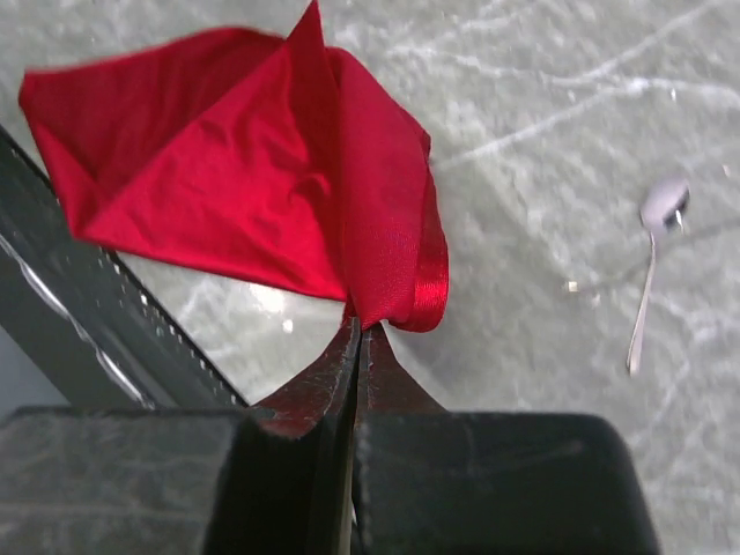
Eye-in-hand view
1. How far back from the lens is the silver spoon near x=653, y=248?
Seen from the camera, the silver spoon near x=653, y=248 lies at a depth of 38 cm.
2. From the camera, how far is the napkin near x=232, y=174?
The napkin near x=232, y=174 appears at a camera distance of 39 cm.
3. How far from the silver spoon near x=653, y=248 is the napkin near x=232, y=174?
The Euclidean distance from the napkin near x=232, y=174 to the silver spoon near x=653, y=248 measures 36 cm.
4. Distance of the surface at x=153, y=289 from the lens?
Seen from the camera, the surface at x=153, y=289 lies at a depth of 41 cm.
